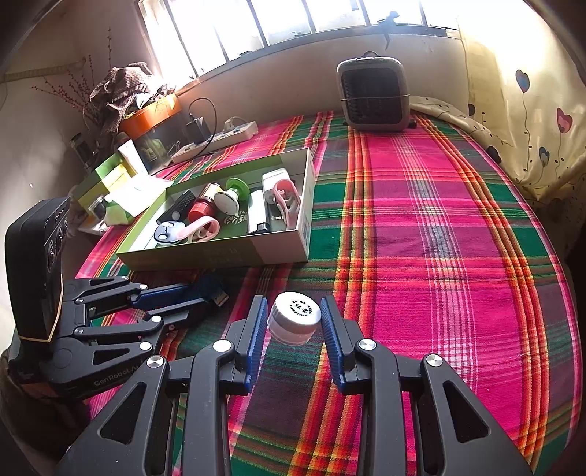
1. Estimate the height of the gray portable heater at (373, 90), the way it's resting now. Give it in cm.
12.4
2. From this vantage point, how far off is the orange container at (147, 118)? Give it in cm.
52.1
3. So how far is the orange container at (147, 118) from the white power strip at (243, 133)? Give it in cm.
37.5
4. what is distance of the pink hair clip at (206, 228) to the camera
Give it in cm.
23.8
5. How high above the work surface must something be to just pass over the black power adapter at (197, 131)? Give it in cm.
8.8
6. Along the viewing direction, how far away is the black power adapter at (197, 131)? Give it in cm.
50.2
